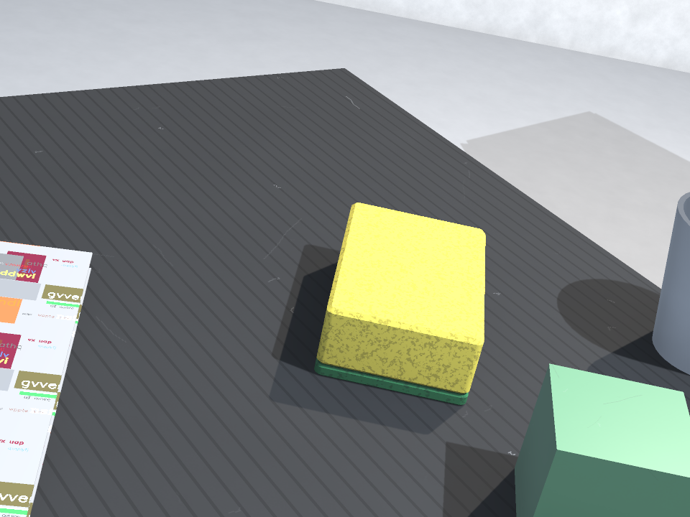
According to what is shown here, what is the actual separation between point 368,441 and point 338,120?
0.34 meters

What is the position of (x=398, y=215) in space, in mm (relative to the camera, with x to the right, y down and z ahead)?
(28, -23, 620)

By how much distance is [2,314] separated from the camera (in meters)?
0.53

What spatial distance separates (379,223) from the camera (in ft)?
2.00

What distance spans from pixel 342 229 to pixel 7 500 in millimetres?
295

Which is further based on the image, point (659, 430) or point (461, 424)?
point (461, 424)

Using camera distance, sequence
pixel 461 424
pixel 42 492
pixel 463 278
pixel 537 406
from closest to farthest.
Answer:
pixel 42 492 < pixel 537 406 < pixel 461 424 < pixel 463 278

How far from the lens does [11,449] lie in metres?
0.45

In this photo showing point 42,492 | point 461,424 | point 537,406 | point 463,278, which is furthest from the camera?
point 463,278

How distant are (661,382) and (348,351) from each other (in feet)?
0.56

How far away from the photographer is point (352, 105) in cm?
83.7

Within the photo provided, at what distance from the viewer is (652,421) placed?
46.3cm

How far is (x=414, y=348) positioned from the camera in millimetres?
534

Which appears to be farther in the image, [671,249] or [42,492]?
[671,249]

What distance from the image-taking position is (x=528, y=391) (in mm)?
567

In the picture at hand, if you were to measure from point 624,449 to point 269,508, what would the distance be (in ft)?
0.46

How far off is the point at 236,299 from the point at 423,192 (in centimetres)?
18.9

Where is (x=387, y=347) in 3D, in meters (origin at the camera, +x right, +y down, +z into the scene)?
(0.019, 0.041, 0.535)

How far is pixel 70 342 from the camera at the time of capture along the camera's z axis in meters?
0.53

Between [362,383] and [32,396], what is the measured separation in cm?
15.2

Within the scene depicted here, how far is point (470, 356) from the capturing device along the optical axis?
53.2 cm

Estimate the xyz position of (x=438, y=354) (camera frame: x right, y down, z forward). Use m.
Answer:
(0.043, 0.044, 0.534)
